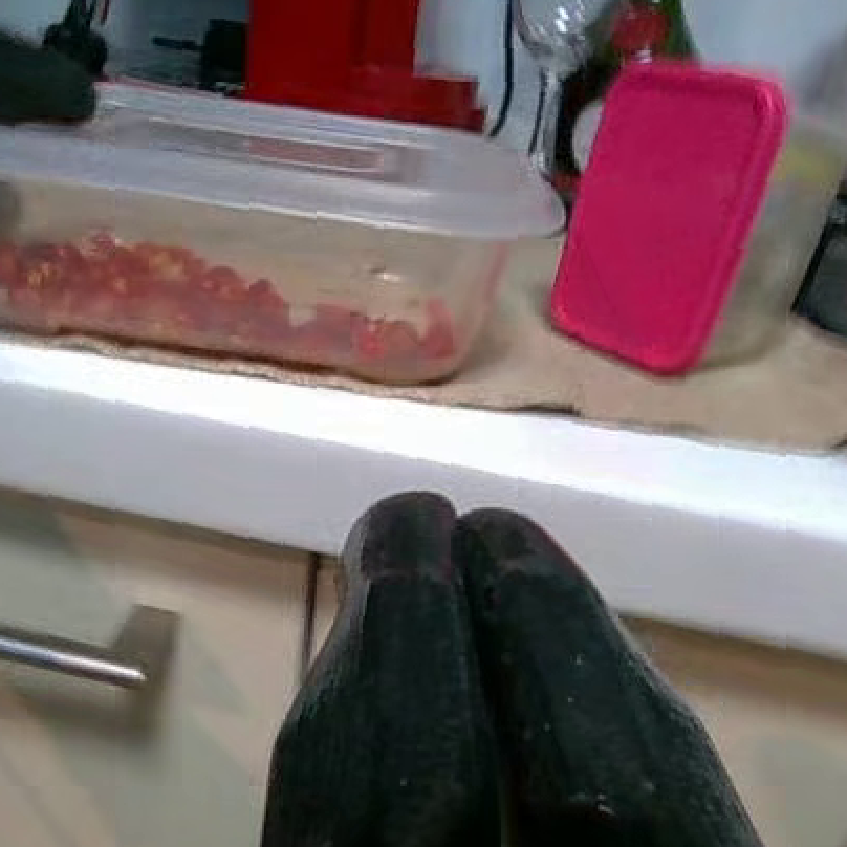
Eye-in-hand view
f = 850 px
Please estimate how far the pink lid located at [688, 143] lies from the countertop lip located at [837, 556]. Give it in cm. 13.9 cm
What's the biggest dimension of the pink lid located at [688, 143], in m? 0.092 m
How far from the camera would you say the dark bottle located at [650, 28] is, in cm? 56.7 cm
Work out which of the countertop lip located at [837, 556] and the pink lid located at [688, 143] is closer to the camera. the countertop lip
